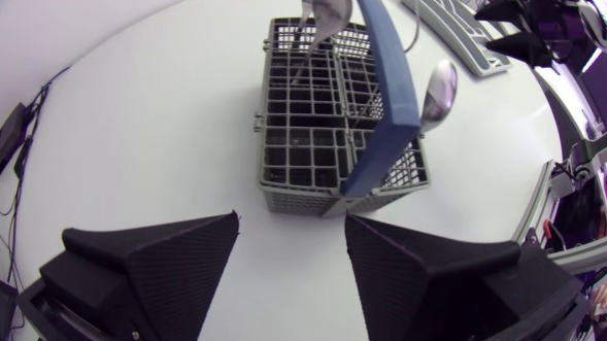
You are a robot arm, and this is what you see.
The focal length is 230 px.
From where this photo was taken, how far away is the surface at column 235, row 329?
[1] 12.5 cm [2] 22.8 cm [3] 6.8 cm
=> 2
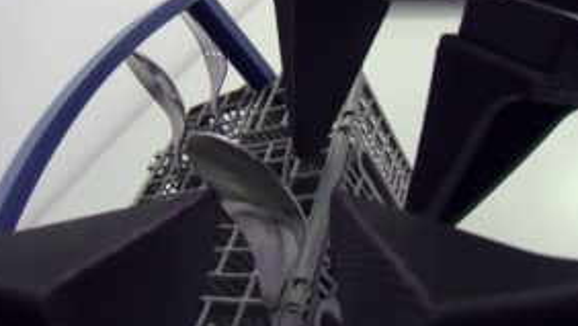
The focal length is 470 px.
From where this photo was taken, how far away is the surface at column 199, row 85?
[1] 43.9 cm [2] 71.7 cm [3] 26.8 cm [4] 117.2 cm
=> 2
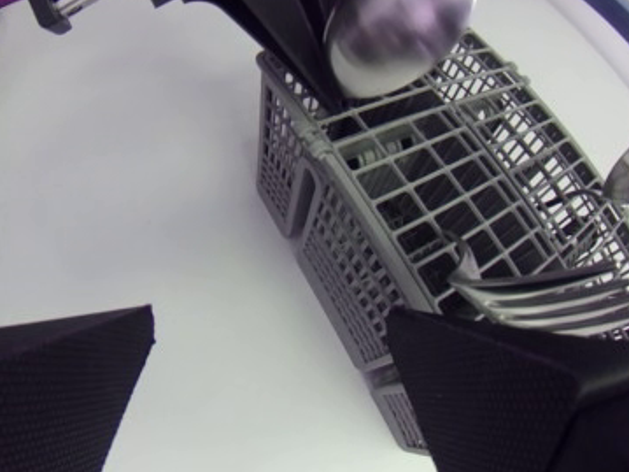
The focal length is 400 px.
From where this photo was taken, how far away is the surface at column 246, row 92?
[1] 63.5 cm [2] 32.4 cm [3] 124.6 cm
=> 2
